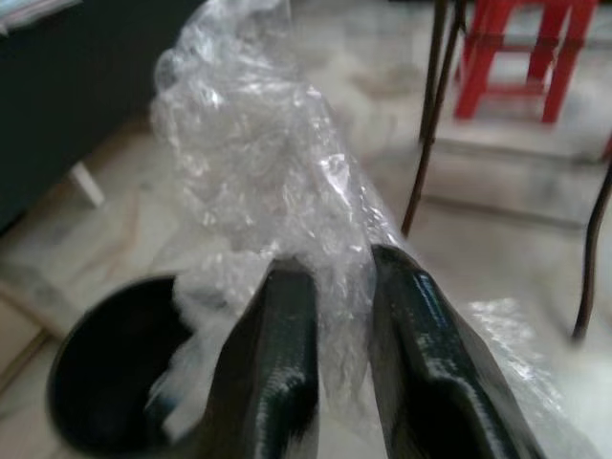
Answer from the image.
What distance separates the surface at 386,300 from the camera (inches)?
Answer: approximately 2.8 in
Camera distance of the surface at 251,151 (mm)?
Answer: approximately 117 mm
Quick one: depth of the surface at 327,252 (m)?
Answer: approximately 0.089 m
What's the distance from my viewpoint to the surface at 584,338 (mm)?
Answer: approximately 856 mm
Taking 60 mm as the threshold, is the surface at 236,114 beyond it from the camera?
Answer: yes
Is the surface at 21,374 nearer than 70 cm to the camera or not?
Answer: no
